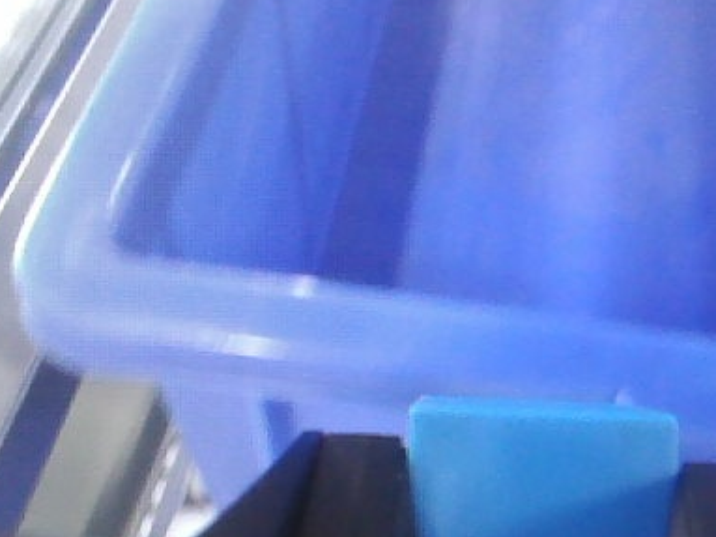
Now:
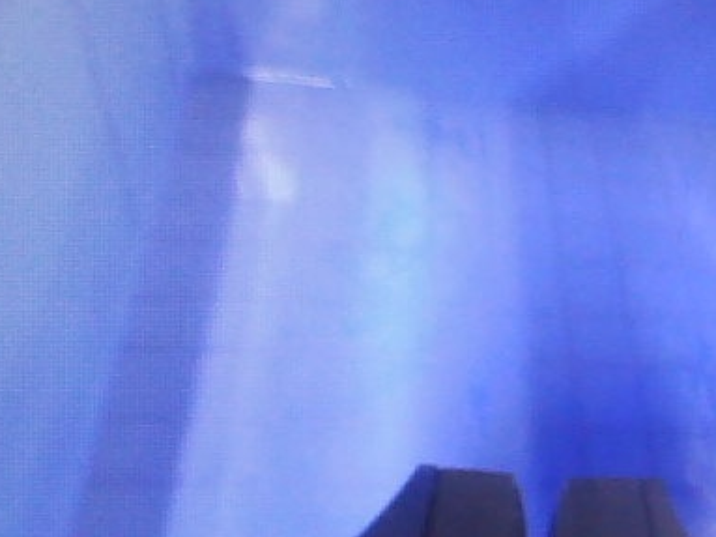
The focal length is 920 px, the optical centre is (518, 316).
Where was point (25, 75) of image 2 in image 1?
out of view
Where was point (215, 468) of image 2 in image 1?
[446, 160]
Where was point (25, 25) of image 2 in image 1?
out of view
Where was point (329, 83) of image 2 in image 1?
out of view
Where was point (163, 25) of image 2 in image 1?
out of view
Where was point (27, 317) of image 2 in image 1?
out of view
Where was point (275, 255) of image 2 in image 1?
[491, 18]
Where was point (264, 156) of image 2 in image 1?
out of view
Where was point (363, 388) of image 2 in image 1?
[560, 122]
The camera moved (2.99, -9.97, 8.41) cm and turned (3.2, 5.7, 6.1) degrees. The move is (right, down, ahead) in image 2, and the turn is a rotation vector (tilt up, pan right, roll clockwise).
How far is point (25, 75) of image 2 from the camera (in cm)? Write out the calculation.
Match in image 1: out of view, so can't triangulate
Depth ≈ 27.6 cm
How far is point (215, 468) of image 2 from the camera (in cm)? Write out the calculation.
Match in image 1: (446, 160)
Lens distortion: small
With the camera's turn undone = (446, 160) rotated by (-3.2, -5.7, -6.1) degrees = (340, 224)
Shift in y = 224 − 468 = -244 px
Pixels from centre = 224 − 316 = -92 px
Depth = (focal length × move down − pixels from centre × move ahead) / shift = (920 × (-9.97) − (-92) × 8.41) / (-244) = (-9172.4 − (-773.72)) / (-244) = -8398.68 / (-244) = 34.4 cm
